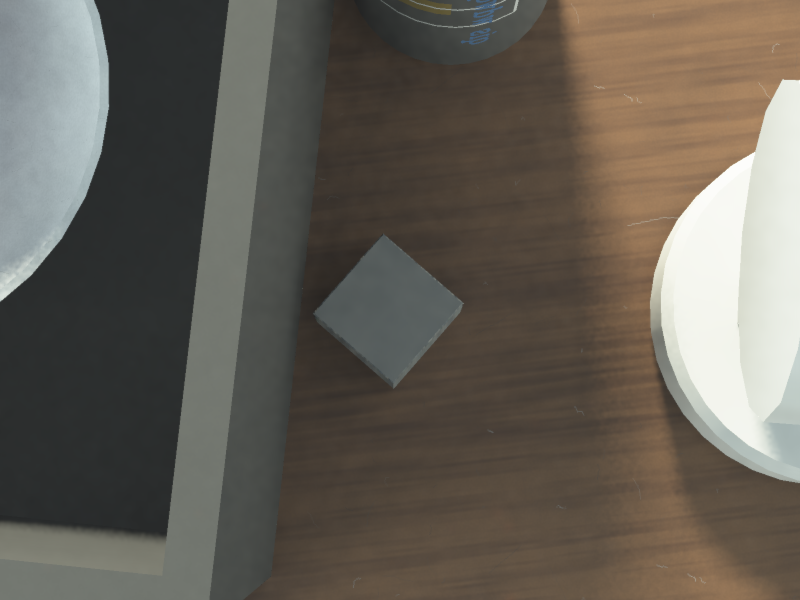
**Question:** how far is it pixel <586, 548> to the cube at pixel <388, 310>
(in cm)
**Answer:** 12.1

**Question:** If I'm looking through this camera, how far away is pixel <6, 188>? (in cm)
**Answer:** 60.0

**Question:** What's the range from the camera to the cube at pixel <388, 310>? (in cm)
**Answer:** 62.1

**Question:** the depth at pixel <553, 33>? (in cm)
**Answer:** 67.0

**Question:** From the camera, how far is pixel <94, 475>? (in cm)
**Answer:** 65.1

